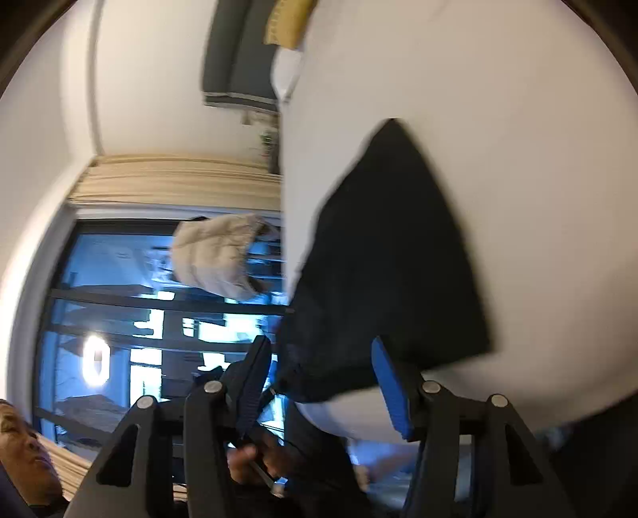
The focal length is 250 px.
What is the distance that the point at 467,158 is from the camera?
138 millimetres

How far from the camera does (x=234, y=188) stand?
186.4 centimetres

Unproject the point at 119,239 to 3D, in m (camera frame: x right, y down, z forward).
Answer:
(-1.871, -0.329, 1.724)

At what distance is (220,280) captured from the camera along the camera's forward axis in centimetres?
136.4

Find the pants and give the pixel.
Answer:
[399, 259]

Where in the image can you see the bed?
(518,140)

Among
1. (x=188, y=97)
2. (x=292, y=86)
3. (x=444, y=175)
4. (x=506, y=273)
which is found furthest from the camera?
(x=188, y=97)

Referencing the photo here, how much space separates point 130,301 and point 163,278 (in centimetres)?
124.2

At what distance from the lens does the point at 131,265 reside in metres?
2.19

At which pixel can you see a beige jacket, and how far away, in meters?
(215,255), 1.345 meters

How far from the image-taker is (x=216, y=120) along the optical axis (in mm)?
1736

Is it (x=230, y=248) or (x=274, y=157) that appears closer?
(x=230, y=248)

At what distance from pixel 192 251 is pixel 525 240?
5.033 ft

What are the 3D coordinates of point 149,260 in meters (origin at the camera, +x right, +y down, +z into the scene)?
(-1.820, -0.149, 2.181)

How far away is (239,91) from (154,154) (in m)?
1.09

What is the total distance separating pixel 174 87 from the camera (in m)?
1.32

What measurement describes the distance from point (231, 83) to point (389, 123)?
1902 mm

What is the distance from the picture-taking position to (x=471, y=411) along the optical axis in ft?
0.23

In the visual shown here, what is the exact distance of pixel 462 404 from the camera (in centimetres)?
7.4

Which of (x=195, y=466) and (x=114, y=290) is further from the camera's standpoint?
(x=114, y=290)
